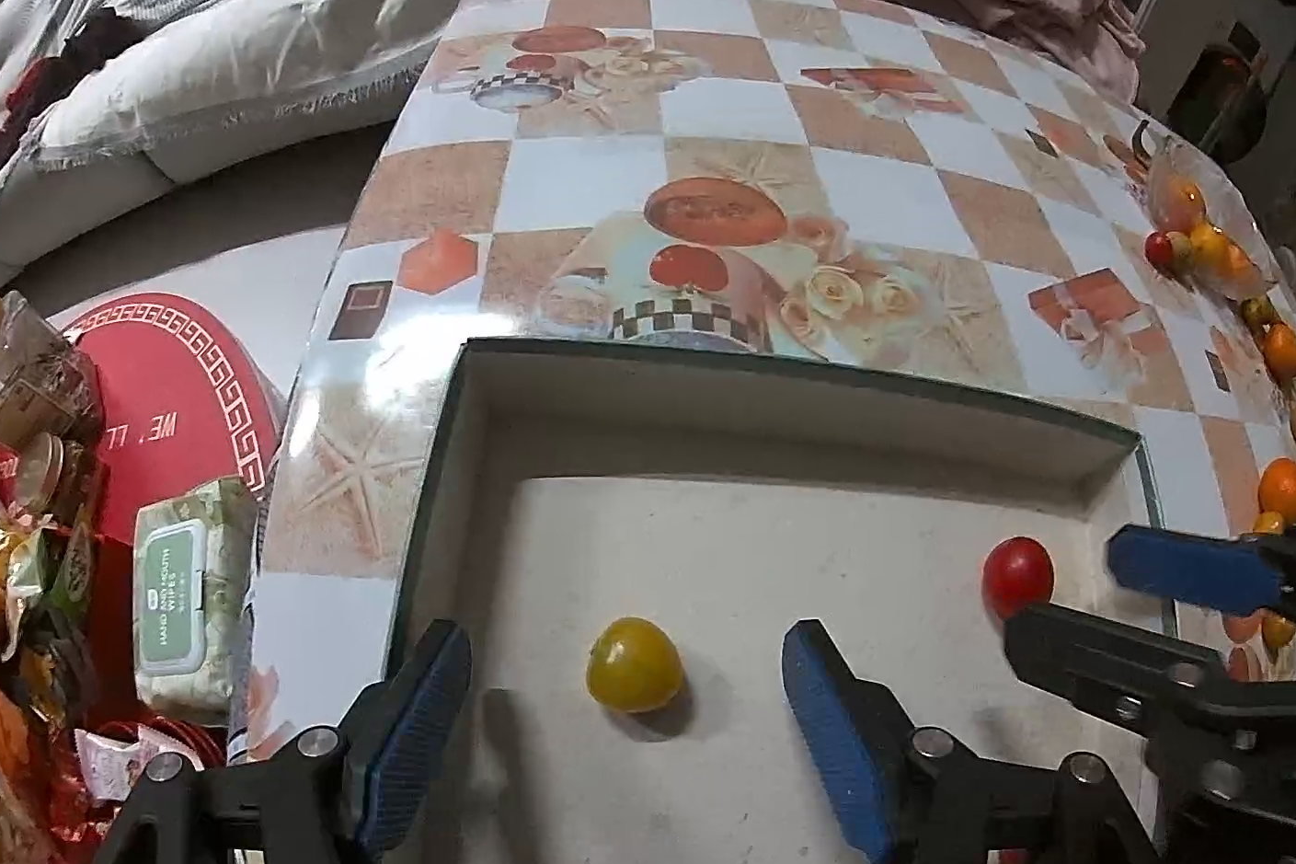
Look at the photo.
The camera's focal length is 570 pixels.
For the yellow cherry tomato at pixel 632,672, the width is 2.2 centimetres.
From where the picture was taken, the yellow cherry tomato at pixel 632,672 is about 11.8 centimetres away.
